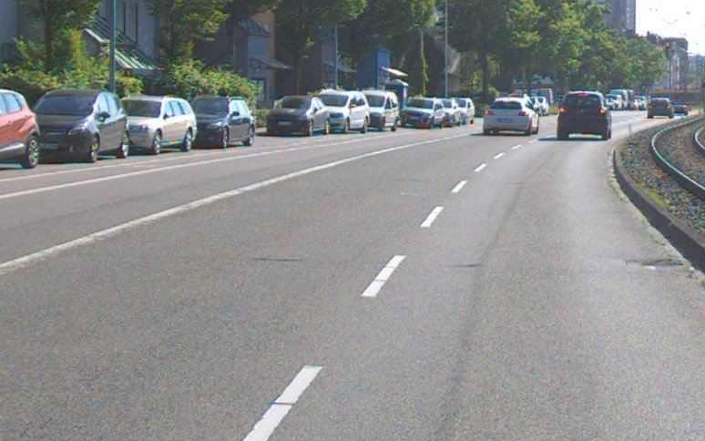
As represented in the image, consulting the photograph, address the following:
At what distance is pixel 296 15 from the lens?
71.9 meters

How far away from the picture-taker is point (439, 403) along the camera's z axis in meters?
7.42

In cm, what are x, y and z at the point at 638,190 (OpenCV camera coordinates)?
(451, -43, 2305)

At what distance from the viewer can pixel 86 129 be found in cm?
3452

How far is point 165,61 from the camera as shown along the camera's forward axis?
184 ft

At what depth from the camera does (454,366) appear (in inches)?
330

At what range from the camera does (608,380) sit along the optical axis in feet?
25.9

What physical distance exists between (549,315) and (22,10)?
4279 cm

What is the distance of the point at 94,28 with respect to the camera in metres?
51.1

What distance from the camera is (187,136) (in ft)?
139

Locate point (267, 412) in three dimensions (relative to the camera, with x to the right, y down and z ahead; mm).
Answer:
(-400, 873, 7302)

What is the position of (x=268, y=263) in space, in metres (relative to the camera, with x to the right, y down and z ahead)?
(-0.73, 0.36, 13.32)

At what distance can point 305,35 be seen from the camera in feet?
241

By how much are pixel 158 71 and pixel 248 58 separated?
21.1 feet

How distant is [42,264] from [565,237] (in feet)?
19.0

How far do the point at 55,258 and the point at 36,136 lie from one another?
18847 millimetres
